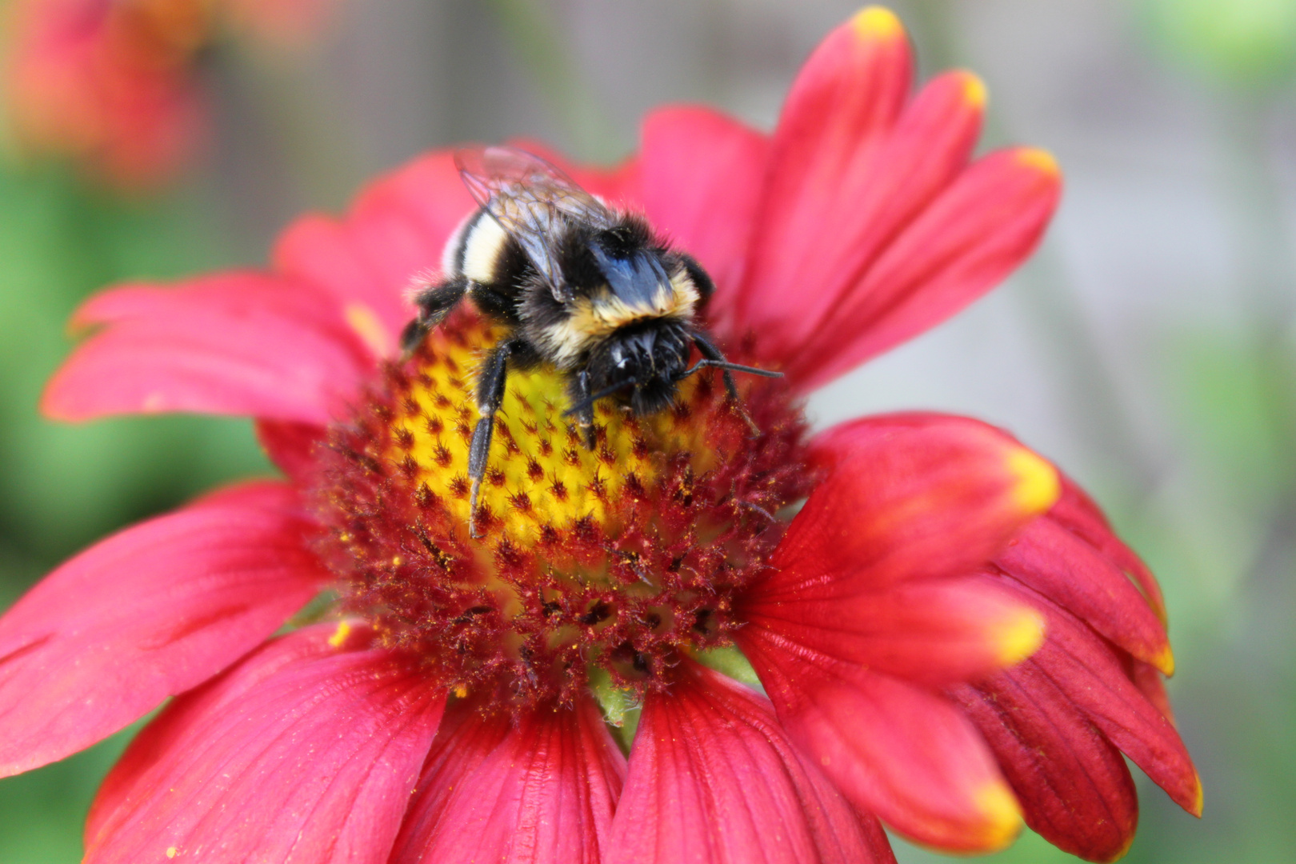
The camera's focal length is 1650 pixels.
[request] For the log: distance between the bumblebee seen at (568, 295) and point (366, 599)?
[reply] 2cm.
[request] Along the viewing direction, how far away is the bumblebee?
1. 5cm
2. 8cm
3. 21cm
4. 13cm
[reply] 2.
[request] Depth reading at point (842, 738)?
1. 11cm
2. 18cm
3. 6cm
4. 4cm
[reply] 3.
[request] Point (842, 738) from point (19, 710), distance?
1. 8cm
2. 17cm
3. 4cm
[reply] 3.
